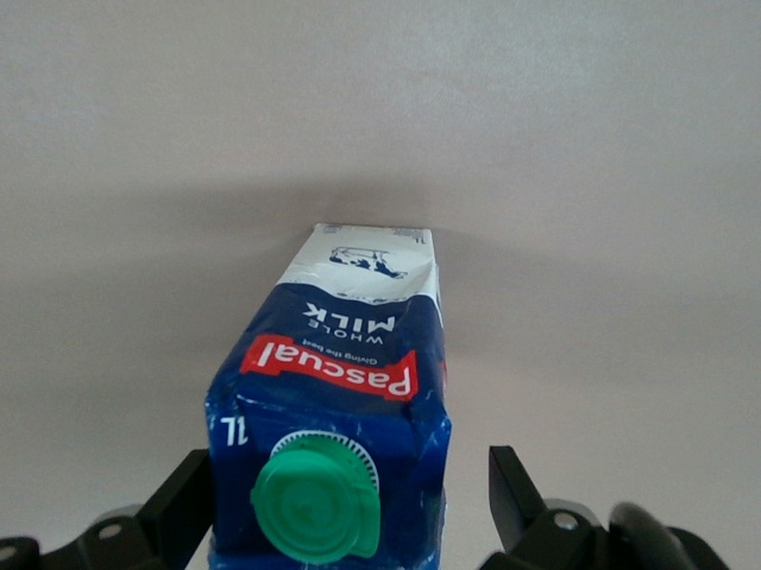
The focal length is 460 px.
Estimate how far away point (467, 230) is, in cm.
30.0
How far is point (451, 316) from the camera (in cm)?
31.9
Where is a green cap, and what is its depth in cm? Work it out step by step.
Location: (315, 501)
Opposite edges: (253, 506), (376, 490)
Span in pixels = sqrt((376 - 253)^2 + (506 - 490)^2) = 124 px
Actual span: about 3.2 cm
Depth = focal length * actual span / span in pixels = 460 * 3.2 / 124 = 11.9 cm
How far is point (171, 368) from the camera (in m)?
0.337
